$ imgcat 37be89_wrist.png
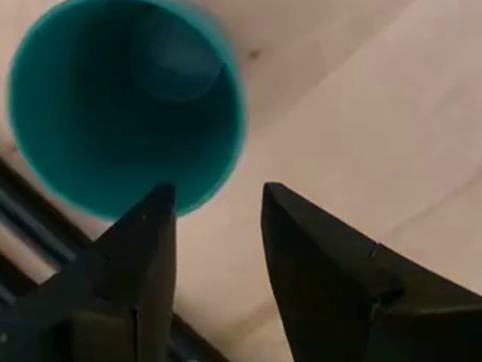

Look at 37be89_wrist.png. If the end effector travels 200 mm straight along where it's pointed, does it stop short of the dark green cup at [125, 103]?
No
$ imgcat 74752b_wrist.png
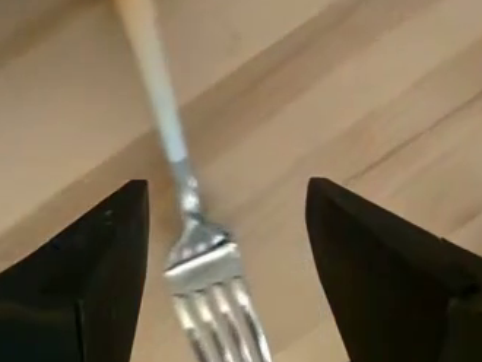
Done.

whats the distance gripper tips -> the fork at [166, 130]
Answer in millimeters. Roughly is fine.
Around 40 mm to the fork at [166, 130].
